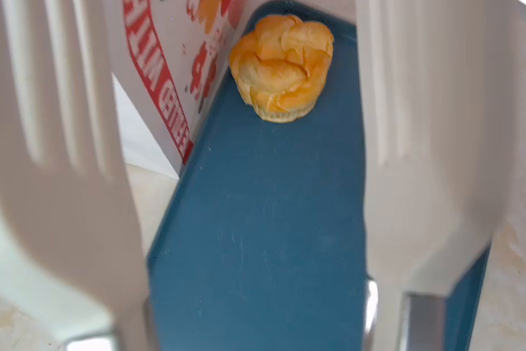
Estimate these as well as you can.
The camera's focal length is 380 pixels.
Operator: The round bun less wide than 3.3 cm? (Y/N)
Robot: N
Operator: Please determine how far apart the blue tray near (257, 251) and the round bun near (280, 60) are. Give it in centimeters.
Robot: ~14.9 cm
